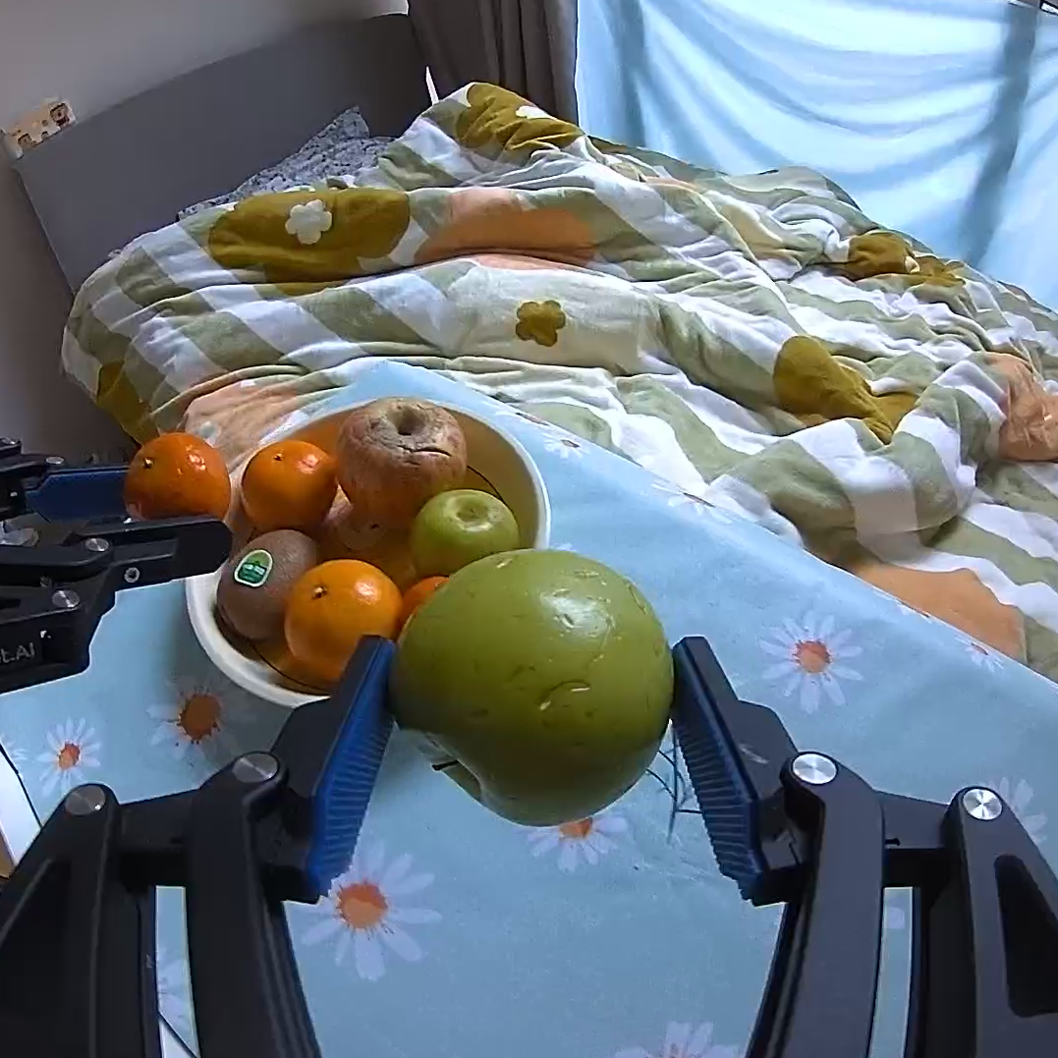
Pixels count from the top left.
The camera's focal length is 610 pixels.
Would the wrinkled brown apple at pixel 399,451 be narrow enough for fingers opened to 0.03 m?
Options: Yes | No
No
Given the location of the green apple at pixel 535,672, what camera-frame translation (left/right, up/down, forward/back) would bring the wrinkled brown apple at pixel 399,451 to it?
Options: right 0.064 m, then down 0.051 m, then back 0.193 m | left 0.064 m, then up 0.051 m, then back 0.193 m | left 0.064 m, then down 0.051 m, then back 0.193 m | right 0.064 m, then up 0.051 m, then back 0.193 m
right 0.064 m, then down 0.051 m, then back 0.193 m
